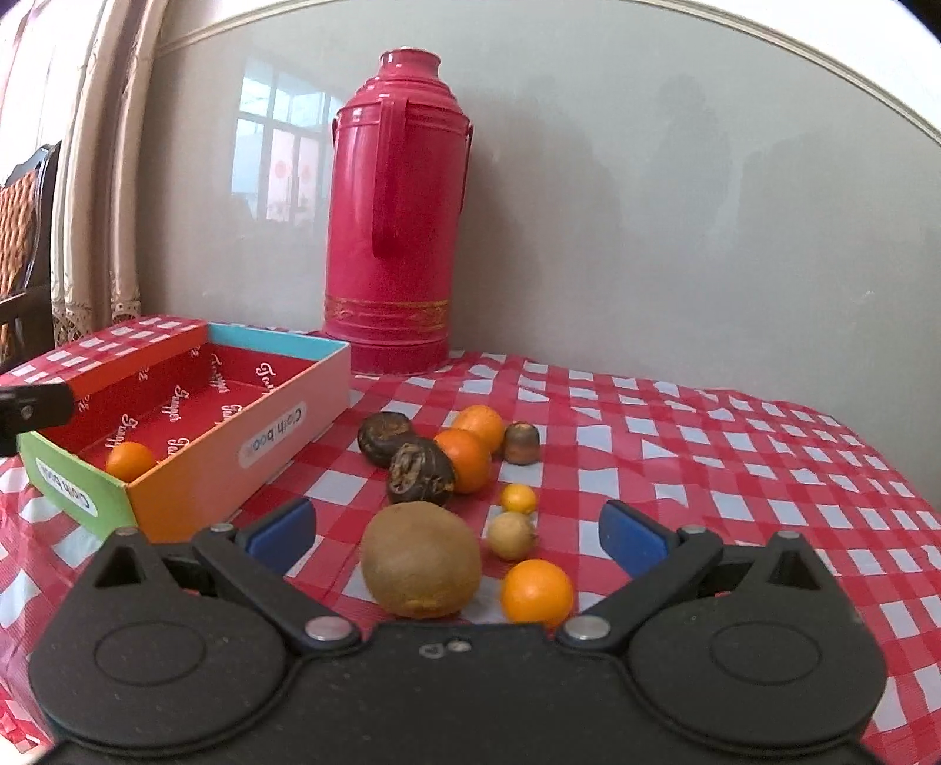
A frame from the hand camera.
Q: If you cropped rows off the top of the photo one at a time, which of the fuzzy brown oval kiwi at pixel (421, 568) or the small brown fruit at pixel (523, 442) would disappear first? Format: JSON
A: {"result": "the small brown fruit"}
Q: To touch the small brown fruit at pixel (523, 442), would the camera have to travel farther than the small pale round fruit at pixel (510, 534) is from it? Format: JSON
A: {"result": "yes"}
